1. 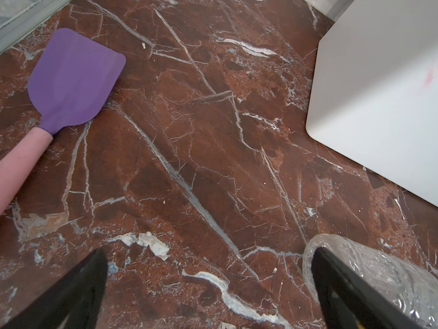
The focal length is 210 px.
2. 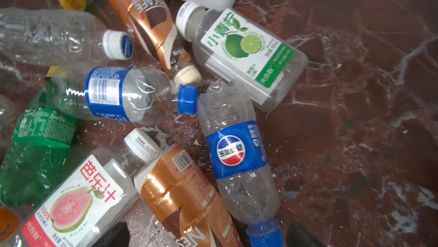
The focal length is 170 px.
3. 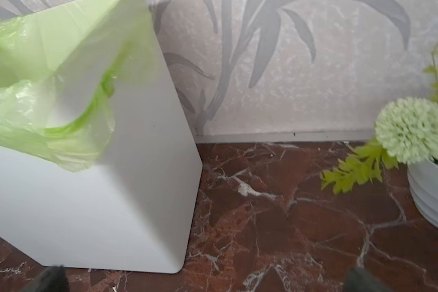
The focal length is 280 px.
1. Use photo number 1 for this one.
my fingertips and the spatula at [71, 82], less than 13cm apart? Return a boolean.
false
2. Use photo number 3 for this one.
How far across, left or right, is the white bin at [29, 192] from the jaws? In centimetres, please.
left by 17.3cm
